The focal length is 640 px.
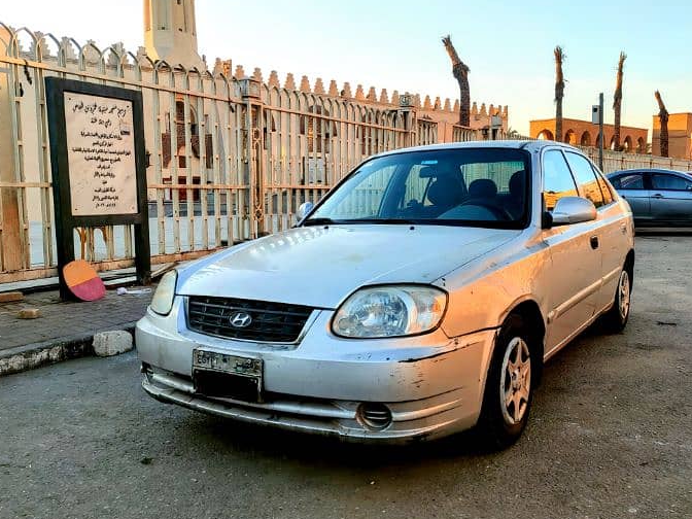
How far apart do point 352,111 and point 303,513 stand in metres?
9.24

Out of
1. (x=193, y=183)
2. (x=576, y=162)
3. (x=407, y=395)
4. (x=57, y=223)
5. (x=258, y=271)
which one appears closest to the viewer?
(x=407, y=395)

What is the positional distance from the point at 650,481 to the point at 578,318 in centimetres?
156

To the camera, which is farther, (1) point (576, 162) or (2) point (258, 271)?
(1) point (576, 162)

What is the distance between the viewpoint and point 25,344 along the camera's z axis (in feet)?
15.6

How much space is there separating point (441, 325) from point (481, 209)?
1.32 meters

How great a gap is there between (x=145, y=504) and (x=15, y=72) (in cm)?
525

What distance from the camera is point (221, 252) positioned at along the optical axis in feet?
11.9

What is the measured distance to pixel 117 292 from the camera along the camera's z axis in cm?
678

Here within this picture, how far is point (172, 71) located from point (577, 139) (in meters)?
50.9

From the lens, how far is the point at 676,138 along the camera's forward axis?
196 ft

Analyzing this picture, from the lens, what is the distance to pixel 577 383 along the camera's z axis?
13.3ft

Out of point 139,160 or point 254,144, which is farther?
point 254,144

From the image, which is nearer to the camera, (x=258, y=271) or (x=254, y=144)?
(x=258, y=271)

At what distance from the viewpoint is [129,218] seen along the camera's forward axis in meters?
6.91

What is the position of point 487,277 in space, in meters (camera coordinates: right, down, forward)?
(0.65, 0.08, 2.88)

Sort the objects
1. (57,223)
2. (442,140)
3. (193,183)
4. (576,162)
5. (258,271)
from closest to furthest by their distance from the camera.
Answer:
(258,271), (576,162), (57,223), (193,183), (442,140)

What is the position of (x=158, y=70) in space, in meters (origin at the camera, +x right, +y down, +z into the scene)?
(-2.21, -2.22, 7.63)

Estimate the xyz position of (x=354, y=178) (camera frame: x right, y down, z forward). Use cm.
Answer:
(6, -58, 455)

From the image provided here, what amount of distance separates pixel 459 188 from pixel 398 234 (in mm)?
726

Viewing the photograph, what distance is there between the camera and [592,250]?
14.2ft

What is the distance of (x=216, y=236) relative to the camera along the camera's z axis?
8.69m

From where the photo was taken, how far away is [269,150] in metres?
9.33
